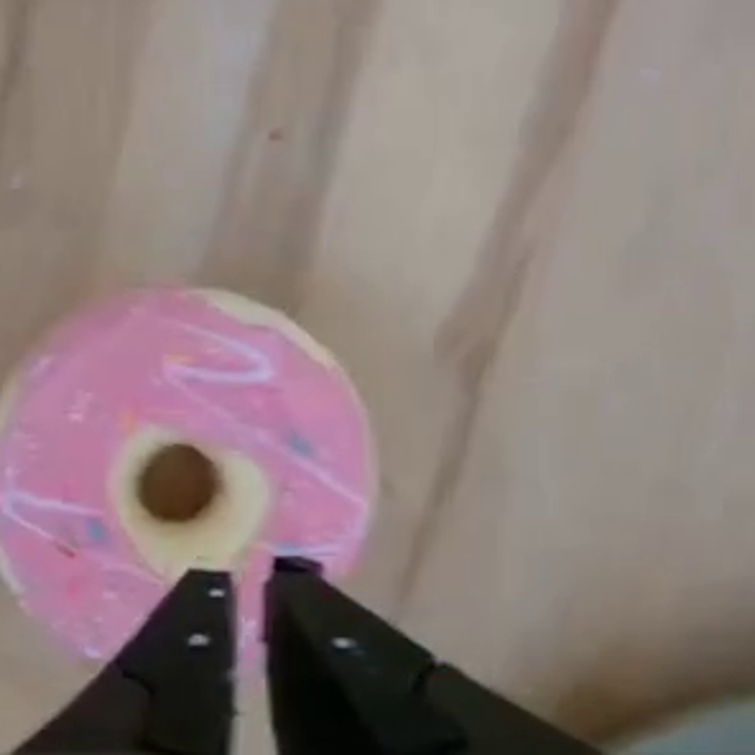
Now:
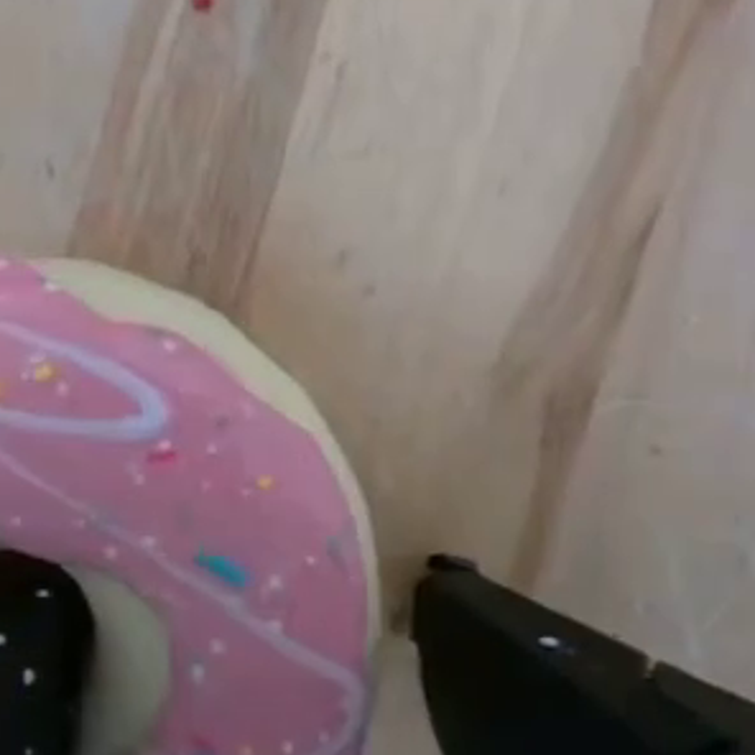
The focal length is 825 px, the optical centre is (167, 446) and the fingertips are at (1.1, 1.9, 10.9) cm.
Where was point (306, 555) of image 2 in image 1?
[342, 438]
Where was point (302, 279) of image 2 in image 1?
[332, 290]
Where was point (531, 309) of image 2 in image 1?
[458, 308]
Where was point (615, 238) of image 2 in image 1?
[507, 263]
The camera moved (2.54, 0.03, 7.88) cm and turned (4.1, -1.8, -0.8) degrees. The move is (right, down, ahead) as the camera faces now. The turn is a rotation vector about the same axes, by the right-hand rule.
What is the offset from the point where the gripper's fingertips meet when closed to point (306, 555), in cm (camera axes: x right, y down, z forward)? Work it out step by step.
Same point in image 1: (342, 438)
Lens distortion: small
Corrected for the turn = (342, 438) rotated by (-4.1, 1.8, 0.8) degrees = (369, 500)
Shift in x = 369 − 306 = 63 px
Pixels from centre = 369 − 167 = 202 px
Depth = (focal length × move right − pixels from centre × move ahead) ÷ shift = (825 × 2.54 − 202 × 7.88) ÷ 63 = (2095.5 − 1591.76) ÷ 63 = 503.74 ÷ 63 = 8.0 cm
Right of the camera = (x − centre x) × depth ÷ focal length = (306 − 167) × 8.0 ÷ 825 = 1.3 cm
Down from the camera = (y − centre y) × depth ÷ focal length = (555 − 446) × 8.0 ÷ 825 = 1.1 cm
From the fingertips = (right, down, depth) − fingertips = (1.3, 1.1, 8.0) − (1.1, 1.9, 10.9) = (0.2, -0.8, -2.9) cm
Between the fingers? maybe
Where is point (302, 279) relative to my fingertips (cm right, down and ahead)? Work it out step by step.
Same point in image 1: (332, 290)
Lens distortion: small
Corrected for the turn = (332, 290) rotated by (-4.1, 1.8, 0.8) degrees = (359, 352)
Shift in y = 352 − 279 = 73 px
Pixels from centre = 352 − 446 = -94 px
Depth = (focal length × move down − pixels from centre × move ahead) ÷ shift = (825 × 0.03 − (-94) × 7.88) ÷ 73 = (24.75 − (-740.72)) ÷ 73 = 765.47 ÷ 73 = 10.5 cm
Right of the camera = (x − centre x) × depth ÷ focal length = (302 − 167) × 10.5 ÷ 825 = 1.7 cm
Down from the camera = (y − centre y) × depth ÷ focal length = (279 − 446) × 10.5 ÷ 825 = -2.1 cm
From the fingertips = (right, down, depth) − fingertips = (1.7, -2.1, 10.5) − (1.1, 1.9, 10.9) = (0.6, -4.0, -0.4) cm
Between the fingers? no
